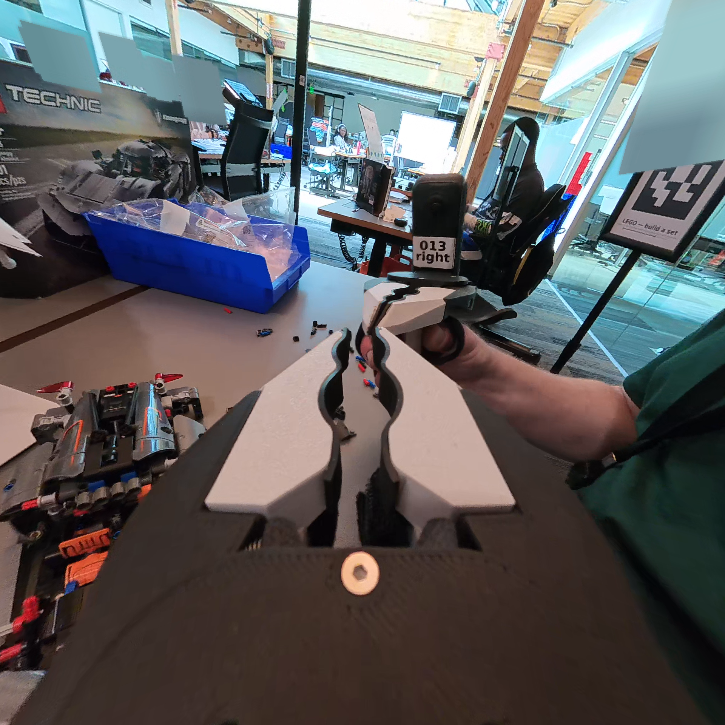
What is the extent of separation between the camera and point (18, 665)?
0.138m

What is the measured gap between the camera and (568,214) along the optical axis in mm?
3727

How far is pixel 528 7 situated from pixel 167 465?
4426 millimetres

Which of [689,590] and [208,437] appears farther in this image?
[689,590]

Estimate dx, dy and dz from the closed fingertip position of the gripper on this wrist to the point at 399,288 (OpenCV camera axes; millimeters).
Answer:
(28, -41, 79)

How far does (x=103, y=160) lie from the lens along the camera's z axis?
463 mm

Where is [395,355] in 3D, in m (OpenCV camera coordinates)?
(0.012, -0.003, 0.111)

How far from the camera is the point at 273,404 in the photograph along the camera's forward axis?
8.9 centimetres

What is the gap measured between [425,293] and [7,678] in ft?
0.931

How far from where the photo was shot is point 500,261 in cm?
199.2

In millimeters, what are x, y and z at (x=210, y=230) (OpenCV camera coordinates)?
(-225, -196, 451)

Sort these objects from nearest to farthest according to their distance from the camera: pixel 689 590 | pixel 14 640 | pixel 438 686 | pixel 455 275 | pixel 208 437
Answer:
pixel 438 686 < pixel 208 437 < pixel 14 640 < pixel 689 590 < pixel 455 275

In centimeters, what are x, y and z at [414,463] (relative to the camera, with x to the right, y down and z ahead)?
(1.2, 2.4, 7.2)

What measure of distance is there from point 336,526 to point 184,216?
1.564ft

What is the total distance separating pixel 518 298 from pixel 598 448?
6.735 ft

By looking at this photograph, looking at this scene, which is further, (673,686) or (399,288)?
(399,288)

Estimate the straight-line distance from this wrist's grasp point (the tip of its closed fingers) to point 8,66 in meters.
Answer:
0.538

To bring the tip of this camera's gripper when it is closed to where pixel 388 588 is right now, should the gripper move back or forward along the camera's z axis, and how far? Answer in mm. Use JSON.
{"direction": "back", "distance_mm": 104}

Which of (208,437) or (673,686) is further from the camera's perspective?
(208,437)

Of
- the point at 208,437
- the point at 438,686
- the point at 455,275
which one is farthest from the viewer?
the point at 455,275

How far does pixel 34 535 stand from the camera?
197 mm

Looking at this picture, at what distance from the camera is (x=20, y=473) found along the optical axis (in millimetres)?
201

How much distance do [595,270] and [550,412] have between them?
4.776 metres

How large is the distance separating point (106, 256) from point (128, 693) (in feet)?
2.047

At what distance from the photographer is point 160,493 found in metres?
0.065

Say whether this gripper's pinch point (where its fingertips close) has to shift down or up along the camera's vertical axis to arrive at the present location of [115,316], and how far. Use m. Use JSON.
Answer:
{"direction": "up", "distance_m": 0.049}

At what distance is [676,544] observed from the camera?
0.210 metres
